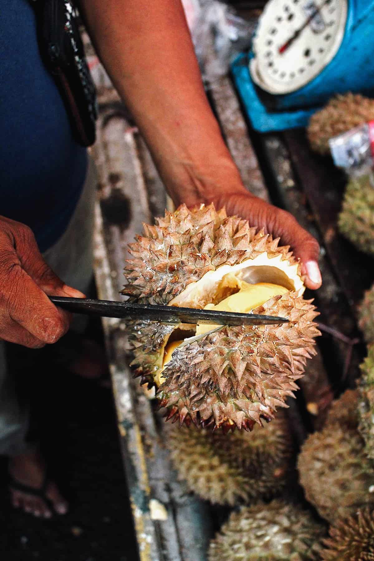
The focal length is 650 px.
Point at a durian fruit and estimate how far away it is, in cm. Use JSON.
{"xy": [225, 351], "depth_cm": 52.4}
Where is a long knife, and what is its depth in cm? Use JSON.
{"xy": [162, 313], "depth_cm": 51.1}
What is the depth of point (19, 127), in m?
0.570
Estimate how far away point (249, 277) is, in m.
0.583
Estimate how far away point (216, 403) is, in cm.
54.1
